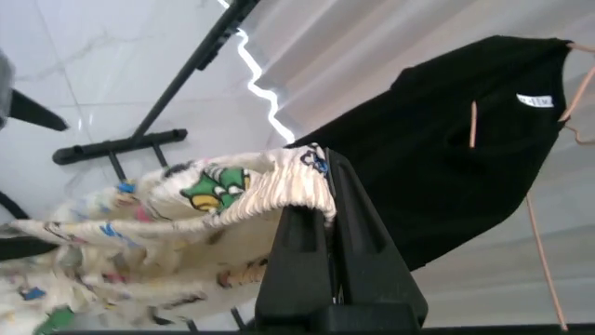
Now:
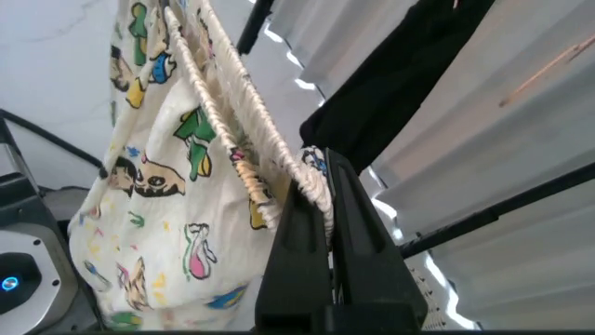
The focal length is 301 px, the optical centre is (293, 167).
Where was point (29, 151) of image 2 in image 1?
out of view
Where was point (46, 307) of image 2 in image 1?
out of view
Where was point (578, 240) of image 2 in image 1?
[502, 302]
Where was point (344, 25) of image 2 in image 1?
[315, 39]
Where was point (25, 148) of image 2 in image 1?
out of view
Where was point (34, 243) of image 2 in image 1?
out of view
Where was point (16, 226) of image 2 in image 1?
out of view
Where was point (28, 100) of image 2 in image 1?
out of view
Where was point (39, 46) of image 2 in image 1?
out of view
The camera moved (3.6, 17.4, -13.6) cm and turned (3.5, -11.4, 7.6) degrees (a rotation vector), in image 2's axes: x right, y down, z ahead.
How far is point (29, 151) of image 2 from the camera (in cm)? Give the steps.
Same point in image 1: out of view, so can't triangulate
Estimated depth ≈ 95.8 cm
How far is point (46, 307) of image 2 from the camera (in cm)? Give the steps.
Same point in image 1: out of view, so can't triangulate
Estimated depth ≈ 36.3 cm
